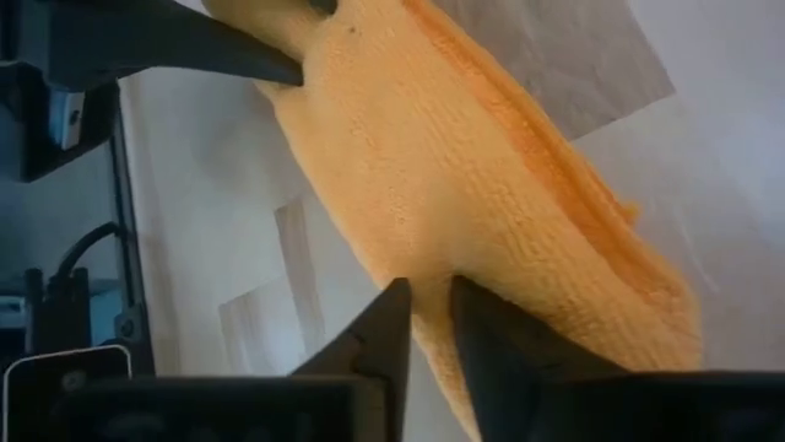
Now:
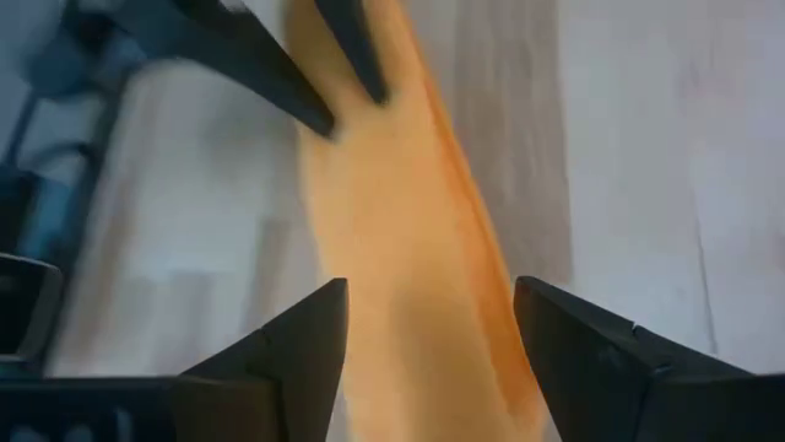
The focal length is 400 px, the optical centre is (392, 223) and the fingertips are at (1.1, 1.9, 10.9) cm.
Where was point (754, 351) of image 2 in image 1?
out of view
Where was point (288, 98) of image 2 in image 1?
[239, 59]
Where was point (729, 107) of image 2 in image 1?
out of view
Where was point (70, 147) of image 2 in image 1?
[102, 232]
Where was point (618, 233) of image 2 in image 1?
out of view
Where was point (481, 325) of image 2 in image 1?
[562, 212]
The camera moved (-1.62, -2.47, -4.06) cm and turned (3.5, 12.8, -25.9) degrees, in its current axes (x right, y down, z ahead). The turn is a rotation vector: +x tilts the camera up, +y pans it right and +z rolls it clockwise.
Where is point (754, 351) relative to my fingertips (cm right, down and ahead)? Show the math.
Match in image 1: out of view, so can't triangulate
Depth: about 13.6 cm
Right of the camera: about 12.5 cm
Down from the camera: about 4.4 cm
Offset = (right, down, depth) - fingertips = (12.5, 4.4, 13.6) - (1.1, 1.9, 10.9) = (11.4, 2.5, 2.7) cm
Between the fingers? no
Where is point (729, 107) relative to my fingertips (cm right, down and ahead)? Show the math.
Match in image 1: out of view, so can't triangulate
Depth: about 16.3 cm
Right of the camera: about 13.9 cm
Down from the camera: about -4.8 cm
Offset = (right, down, depth) - fingertips = (13.9, -4.8, 16.3) - (1.1, 1.9, 10.9) = (12.8, -6.7, 5.4) cm
Between the fingers? no
